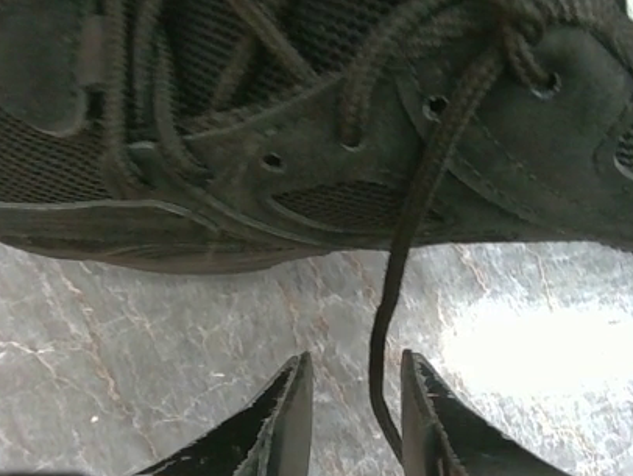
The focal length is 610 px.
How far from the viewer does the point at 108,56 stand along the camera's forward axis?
0.116 metres

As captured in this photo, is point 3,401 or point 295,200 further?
point 3,401

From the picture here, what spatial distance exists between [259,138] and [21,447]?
0.162m

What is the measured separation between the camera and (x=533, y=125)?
0.090 m

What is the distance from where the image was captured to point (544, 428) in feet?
0.617

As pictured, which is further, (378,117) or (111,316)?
(111,316)

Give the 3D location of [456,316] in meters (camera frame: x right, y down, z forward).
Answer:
(0.044, 0.025, 0.190)

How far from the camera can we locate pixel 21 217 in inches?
5.56

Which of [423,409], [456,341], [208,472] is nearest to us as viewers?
[208,472]

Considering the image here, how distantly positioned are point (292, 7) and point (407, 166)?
0.031 meters

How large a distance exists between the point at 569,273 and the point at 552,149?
10.6 centimetres

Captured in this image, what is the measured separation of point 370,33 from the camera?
0.302 feet

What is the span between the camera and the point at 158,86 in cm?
11.3

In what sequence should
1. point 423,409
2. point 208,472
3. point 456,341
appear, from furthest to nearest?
point 456,341 > point 423,409 > point 208,472

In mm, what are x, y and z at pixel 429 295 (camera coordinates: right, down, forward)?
(36, 18, 191)

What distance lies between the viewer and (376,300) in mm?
192

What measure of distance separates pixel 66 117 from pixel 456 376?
133 millimetres

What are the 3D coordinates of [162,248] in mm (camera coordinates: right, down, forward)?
(-37, 3, 151)

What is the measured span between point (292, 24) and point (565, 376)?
14.3 centimetres

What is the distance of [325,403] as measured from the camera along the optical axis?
19.5 cm

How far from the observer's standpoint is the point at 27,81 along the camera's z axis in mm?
124

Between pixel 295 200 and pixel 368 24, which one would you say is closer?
pixel 368 24

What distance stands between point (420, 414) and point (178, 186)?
0.202 ft
